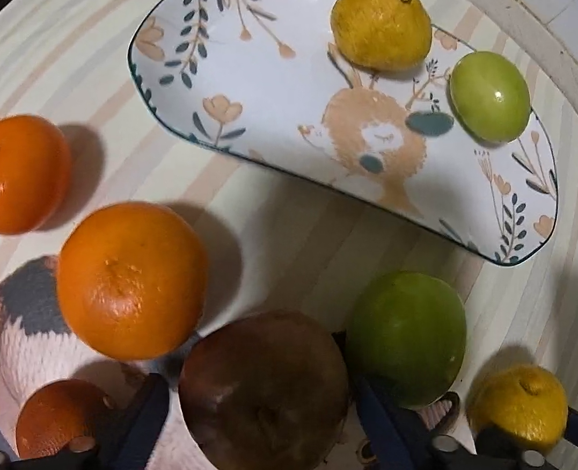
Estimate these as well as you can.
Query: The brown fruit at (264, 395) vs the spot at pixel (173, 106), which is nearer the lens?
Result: It's the brown fruit at (264, 395).
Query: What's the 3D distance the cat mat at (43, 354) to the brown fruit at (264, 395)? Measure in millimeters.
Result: Roughly 127 millimeters.
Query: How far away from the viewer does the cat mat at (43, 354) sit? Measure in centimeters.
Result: About 12.9 centimeters from the camera.
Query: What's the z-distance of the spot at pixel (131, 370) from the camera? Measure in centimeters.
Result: That's 13.7 centimeters.
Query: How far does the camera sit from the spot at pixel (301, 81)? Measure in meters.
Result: Roughly 0.176 meters from the viewpoint.
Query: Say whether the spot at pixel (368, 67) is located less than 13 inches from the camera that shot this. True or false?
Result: True.
